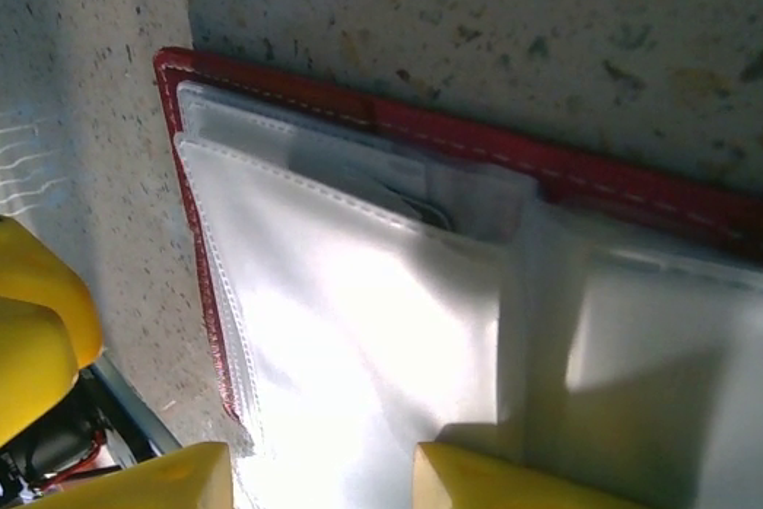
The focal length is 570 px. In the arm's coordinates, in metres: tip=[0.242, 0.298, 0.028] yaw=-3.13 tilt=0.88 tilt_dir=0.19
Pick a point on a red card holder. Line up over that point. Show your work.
Red card holder: pixel (738, 223)
Where the gripper would land: (384, 424)
Error right in the picture ~ 0.035 m
Error up in the picture ~ 0.055 m
Picture right, in the arm's axes = (cos(yaw), sin(yaw)) = (cos(-3.13), sin(-3.13)) = (-1.000, -0.012)
Picture up, in the arm's axes = (-sin(yaw), cos(yaw)) = (0.012, -1.000)
Move = error right * picture right + error up * picture up = 0.035 * (-1.000, -0.012) + 0.055 * (0.012, -1.000) = (-0.034, -0.055) m
New position = tip + move = (0.242, 0.298) + (-0.034, -0.055) = (0.208, 0.243) m
Distance to move = sqrt((-0.034)**2 + (-0.055)**2) = 0.065 m
Already lined up (within 0.02 m)? 0.065 >= 0.02, so no
